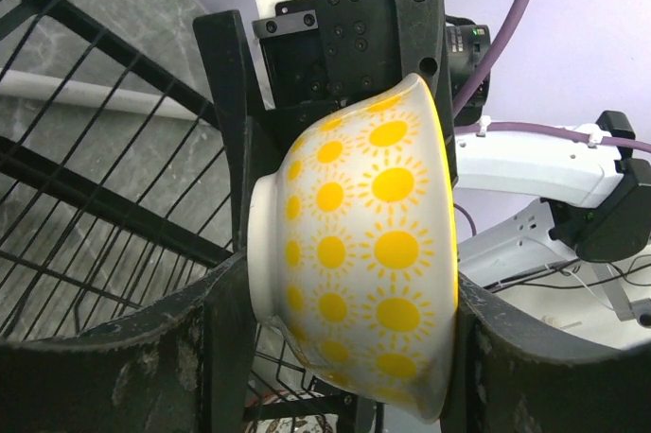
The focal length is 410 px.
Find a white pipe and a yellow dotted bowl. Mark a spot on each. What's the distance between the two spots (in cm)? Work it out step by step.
White pipe: at (25, 85), depth ≈ 40.2 cm
Yellow dotted bowl: at (353, 253), depth ≈ 10.3 cm
Offset across the image ≈ 36.0 cm
Depth offset = 40.2 - 10.3 = 29.9 cm
Total distance = sqrt(offset across the image^2 + depth offset^2) = sqrt(36.0^2 + 29.9^2) = 46.8 cm
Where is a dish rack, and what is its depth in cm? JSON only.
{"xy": [96, 192], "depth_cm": 38.0}
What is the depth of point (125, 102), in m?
0.48
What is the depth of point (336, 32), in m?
0.19
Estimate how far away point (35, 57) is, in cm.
45.0
